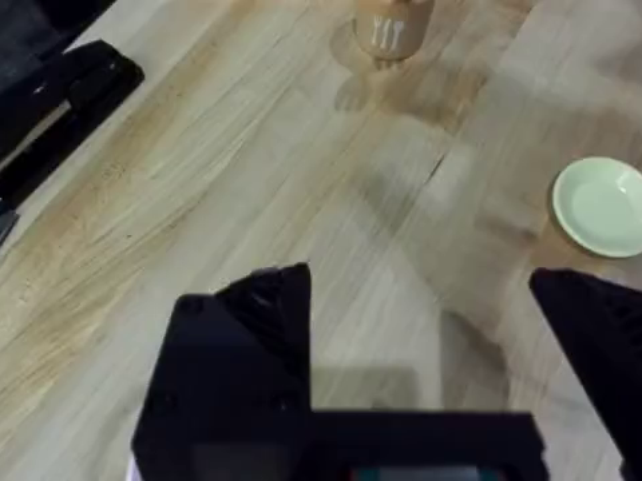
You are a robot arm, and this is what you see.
(1) Can you tell how far the black stapler located at <22, 127> is from the camera? (in mm) Roughly is fine.
Solution: About 328mm.
(2) Checking: how far is the point at <147, 62> from my camera right now? (in mm) Roughly is fine.
Solution: Around 406mm.
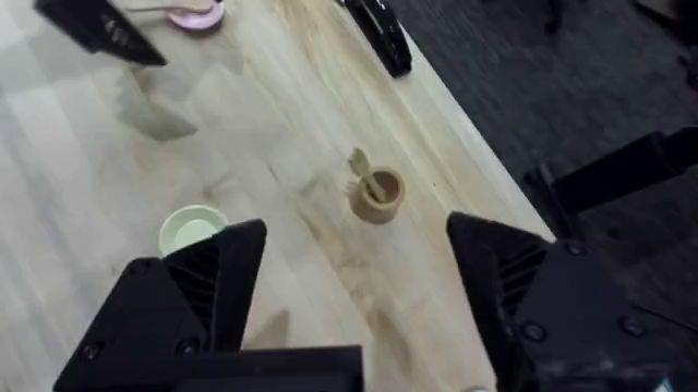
(3) Can you tell how far the pink plate located at <197, 19> is from the camera? (in mm) Roughly is fine.
Solution: About 565mm.
(4) Checking: how far is the wooden fork located at <361, 167> from my camera right now? (in mm) Roughly is fine.
Solution: Around 532mm.
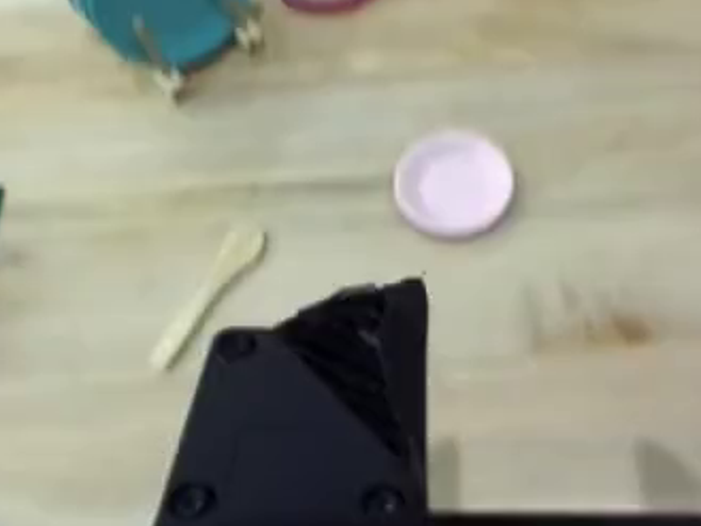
(5) Can you tell how far the pink plate located at <452, 184> is from the camera? (in mm) Roughly is fine.
Solution: About 516mm.
(6) Checking: how far is the wooden spoon located at <209, 297> from my camera right now? (in mm) Roughly is fine.
Solution: Around 513mm.
